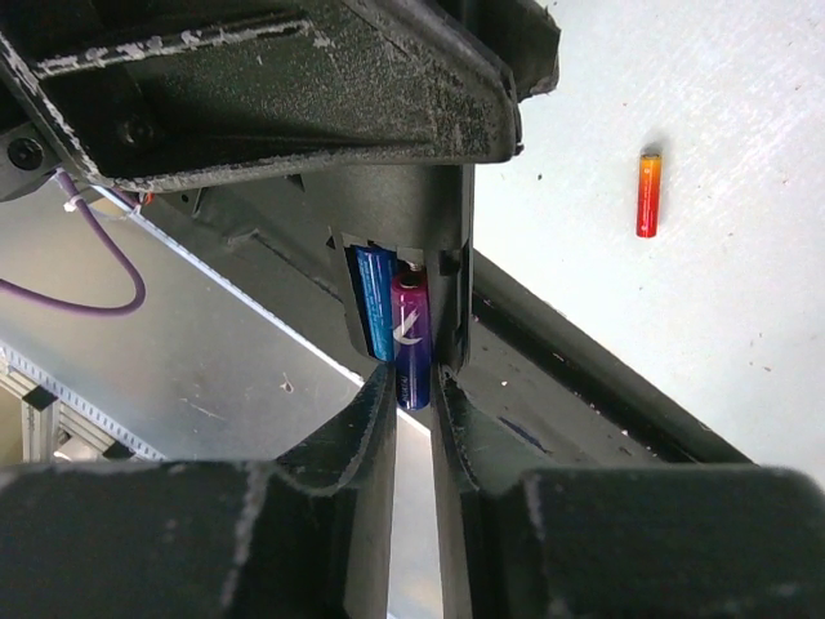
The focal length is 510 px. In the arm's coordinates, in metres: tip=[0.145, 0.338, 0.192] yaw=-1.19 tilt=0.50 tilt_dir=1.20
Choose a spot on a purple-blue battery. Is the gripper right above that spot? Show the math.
Purple-blue battery: pixel (410, 308)
Going straight down, the gripper lands at: (414, 370)
Gap right in the picture ~ 0.003 m
Gap up in the picture ~ 0.027 m
Picture right, in the arm's axes = (cos(yaw), sin(yaw)) = (cos(-1.19), sin(-1.19)) = (0.372, -0.928)
Picture up, in the arm's axes = (-sin(yaw), cos(yaw)) = (0.928, 0.372)
Move = gap right * picture right + gap up * picture up = 0.003 * (0.372, -0.928) + 0.027 * (0.928, 0.372) = (0.026, 0.007) m
New position = tip + move = (0.145, 0.338) + (0.026, 0.007) = (0.171, 0.345) m
Length of the move = sqrt(0.026**2 + 0.007**2) = 0.027 m
Lined up (within 0.02 m)? 0.027 >= 0.02, so no
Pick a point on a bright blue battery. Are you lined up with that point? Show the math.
Bright blue battery: pixel (377, 263)
Going straight down, the gripper lands at: (414, 370)
Gap right in the picture ~ -0.004 m
Gap up in the picture ~ 0.038 m
Picture right, in the arm's axes = (cos(yaw), sin(yaw)) = (cos(-1.19), sin(-1.19)) = (0.372, -0.928)
Picture up, in the arm's axes = (-sin(yaw), cos(yaw)) = (0.928, 0.372)
Move = gap right * picture right + gap up * picture up = -0.004 * (0.372, -0.928) + 0.038 * (0.928, 0.372) = (0.034, 0.018) m
New position = tip + move = (0.145, 0.338) + (0.034, 0.018) = (0.179, 0.356) m
Length of the move = sqrt(0.034**2 + 0.018**2) = 0.038 m
Lined up (within 0.02 m)? 0.038 >= 0.02, so no
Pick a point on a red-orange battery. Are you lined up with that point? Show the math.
Red-orange battery: pixel (651, 161)
Going straight down, the gripper lands at: (414, 370)
Gap right in the picture ~ 0.060 m
Gap up in the picture ~ 0.024 m
Picture right, in the arm's axes = (cos(yaw), sin(yaw)) = (cos(-1.19), sin(-1.19)) = (0.372, -0.928)
Picture up, in the arm's axes = (-sin(yaw), cos(yaw)) = (0.928, 0.372)
Move = gap right * picture right + gap up * picture up = 0.060 * (0.372, -0.928) + 0.024 * (0.928, 0.372) = (0.045, -0.047) m
New position = tip + move = (0.145, 0.338) + (0.045, -0.047) = (0.190, 0.291) m
Length of the move = sqrt(0.045**2 + (-0.047)**2) = 0.065 m
Lined up (within 0.02 m)? 0.065 >= 0.02, so no
